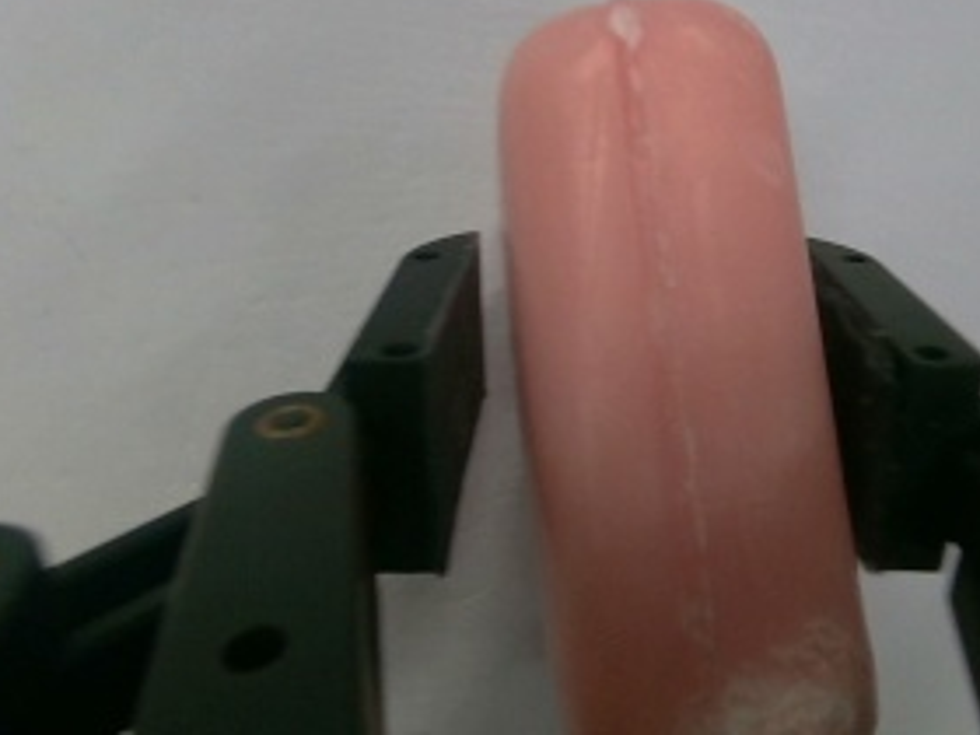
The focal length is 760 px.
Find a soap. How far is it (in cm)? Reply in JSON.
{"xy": [680, 432], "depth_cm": 6.4}
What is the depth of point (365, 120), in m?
0.126
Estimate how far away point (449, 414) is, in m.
0.085
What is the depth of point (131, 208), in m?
0.121
